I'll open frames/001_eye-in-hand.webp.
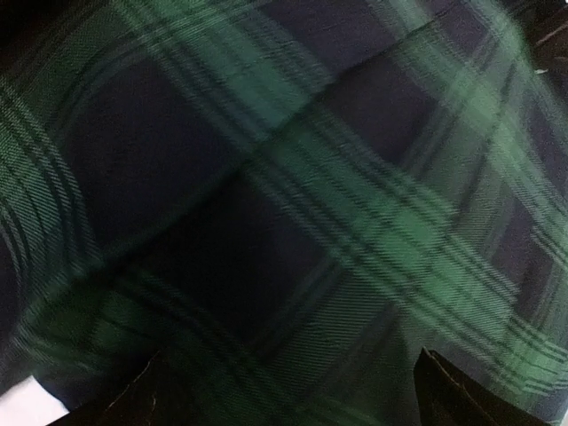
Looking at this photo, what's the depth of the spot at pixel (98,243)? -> 8.0 cm
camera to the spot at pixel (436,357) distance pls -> 8.1 cm
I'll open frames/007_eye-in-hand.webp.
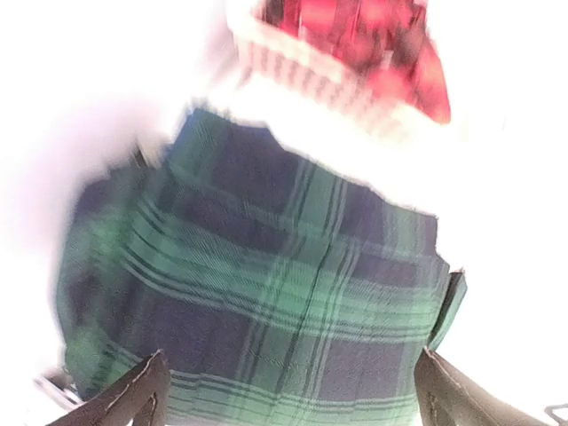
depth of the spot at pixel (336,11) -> 22.3 cm
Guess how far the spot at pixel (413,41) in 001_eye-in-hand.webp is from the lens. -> 11.5 cm
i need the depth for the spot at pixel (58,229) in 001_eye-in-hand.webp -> 7.5 cm
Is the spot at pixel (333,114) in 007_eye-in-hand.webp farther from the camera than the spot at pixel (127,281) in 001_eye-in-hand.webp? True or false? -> true
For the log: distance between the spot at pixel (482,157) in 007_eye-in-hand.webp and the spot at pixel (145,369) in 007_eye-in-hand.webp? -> 40.3 cm
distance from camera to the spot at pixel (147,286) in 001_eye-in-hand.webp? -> 8.4 cm
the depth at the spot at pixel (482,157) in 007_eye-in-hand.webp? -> 32.5 cm
